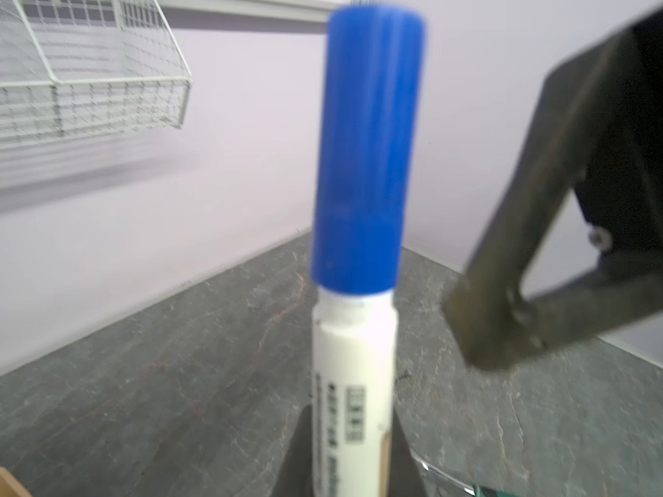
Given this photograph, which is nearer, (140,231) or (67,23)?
(67,23)

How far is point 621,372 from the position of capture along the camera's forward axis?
43.4 centimetres

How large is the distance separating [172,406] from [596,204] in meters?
0.422

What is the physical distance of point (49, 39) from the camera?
359mm

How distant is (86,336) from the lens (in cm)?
46.7

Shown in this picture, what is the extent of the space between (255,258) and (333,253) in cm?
60.3

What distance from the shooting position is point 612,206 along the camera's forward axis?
0.084m

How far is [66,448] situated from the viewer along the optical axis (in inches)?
13.34

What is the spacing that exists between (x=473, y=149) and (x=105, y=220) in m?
0.605

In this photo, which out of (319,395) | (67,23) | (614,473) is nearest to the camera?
(319,395)

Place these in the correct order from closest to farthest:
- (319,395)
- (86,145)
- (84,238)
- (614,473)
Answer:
(319,395) < (614,473) < (86,145) < (84,238)

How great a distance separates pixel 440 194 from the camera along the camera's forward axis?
0.665 metres

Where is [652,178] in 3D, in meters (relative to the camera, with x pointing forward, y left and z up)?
(0.075, -0.076, 0.016)

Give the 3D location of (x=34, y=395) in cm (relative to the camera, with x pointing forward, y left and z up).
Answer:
(38.5, 33.4, -15.4)

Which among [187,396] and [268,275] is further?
[268,275]

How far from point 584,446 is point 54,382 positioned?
603 mm

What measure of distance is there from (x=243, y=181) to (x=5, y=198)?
1.017 feet

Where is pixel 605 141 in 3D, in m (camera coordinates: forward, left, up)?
(0.078, -0.068, 0.025)

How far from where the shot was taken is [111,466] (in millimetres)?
326

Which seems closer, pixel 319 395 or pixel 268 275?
pixel 319 395

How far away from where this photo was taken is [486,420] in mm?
374

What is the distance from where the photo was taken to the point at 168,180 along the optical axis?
50.6 cm

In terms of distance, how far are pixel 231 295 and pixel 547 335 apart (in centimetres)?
51.8
